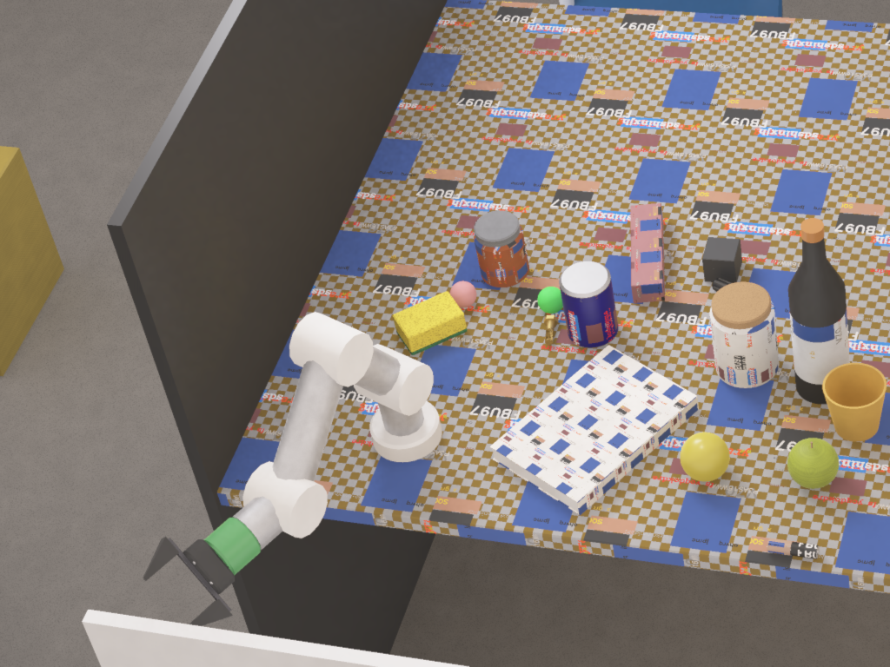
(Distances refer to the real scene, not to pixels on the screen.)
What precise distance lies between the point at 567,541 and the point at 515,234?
1.710 ft

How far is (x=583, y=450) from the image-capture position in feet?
10.75

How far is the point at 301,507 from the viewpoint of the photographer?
3.10m

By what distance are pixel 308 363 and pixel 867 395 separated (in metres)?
0.77

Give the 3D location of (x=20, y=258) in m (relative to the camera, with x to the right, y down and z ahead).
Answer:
(-0.853, -0.151, 4.815)

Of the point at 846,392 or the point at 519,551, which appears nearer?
the point at 846,392

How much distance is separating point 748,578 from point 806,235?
1164 mm

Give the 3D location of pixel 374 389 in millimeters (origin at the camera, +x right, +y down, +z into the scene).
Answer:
(-96, 76, 3239)

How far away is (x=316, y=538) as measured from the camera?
375.8 centimetres

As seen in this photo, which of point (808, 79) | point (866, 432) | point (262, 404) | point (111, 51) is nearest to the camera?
point (866, 432)

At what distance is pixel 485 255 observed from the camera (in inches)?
138.77

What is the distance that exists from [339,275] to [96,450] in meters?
1.14

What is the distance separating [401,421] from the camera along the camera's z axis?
3318 mm

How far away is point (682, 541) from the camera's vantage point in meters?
3.17

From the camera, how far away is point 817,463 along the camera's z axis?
315.6 centimetres

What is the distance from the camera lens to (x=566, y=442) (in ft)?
10.80

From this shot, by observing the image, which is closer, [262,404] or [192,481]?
[262,404]
